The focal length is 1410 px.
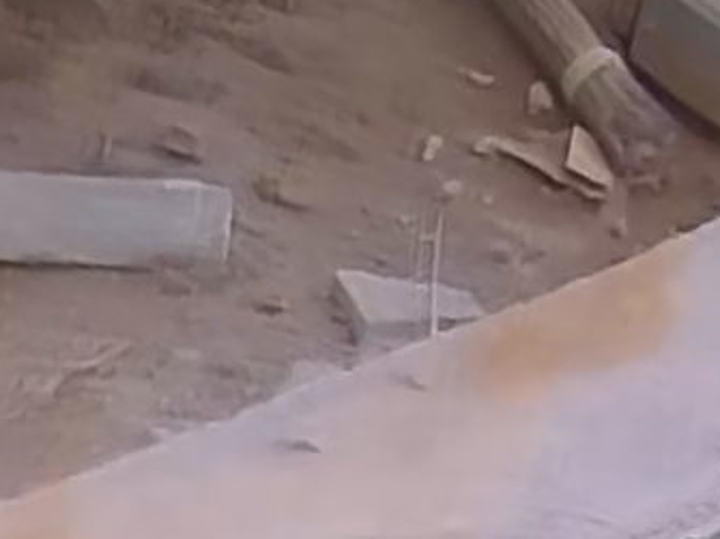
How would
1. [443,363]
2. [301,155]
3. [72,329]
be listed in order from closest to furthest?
[443,363], [72,329], [301,155]

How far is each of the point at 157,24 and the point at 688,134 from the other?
0.370 metres

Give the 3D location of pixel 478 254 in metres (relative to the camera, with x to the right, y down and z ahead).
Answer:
(0.072, -0.009, 0.863)

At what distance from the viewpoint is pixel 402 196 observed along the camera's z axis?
2.975 feet

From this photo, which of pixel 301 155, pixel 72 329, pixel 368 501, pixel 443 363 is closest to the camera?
pixel 368 501

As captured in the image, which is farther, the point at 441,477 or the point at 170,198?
the point at 170,198

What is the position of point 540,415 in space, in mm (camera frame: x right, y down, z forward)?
(83, 67, 650)

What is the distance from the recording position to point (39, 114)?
93.2 cm

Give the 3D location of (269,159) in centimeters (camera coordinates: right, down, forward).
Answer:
(-5.8, -7.1, 91.0)

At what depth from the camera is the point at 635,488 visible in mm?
622

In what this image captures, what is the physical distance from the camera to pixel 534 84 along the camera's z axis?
1.021m

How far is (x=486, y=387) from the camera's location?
2.174 ft

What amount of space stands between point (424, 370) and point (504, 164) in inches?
12.08

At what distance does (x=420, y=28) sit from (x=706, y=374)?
44.3 centimetres

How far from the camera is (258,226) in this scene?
855mm

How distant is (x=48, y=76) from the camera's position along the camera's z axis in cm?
93.6

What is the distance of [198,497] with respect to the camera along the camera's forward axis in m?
0.594

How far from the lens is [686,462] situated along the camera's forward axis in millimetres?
637

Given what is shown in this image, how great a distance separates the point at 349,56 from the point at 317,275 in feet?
0.784

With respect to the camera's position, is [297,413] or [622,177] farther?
[622,177]

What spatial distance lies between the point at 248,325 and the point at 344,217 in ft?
0.495

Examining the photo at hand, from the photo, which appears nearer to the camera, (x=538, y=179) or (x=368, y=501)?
(x=368, y=501)

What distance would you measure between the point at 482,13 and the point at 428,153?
0.169 meters
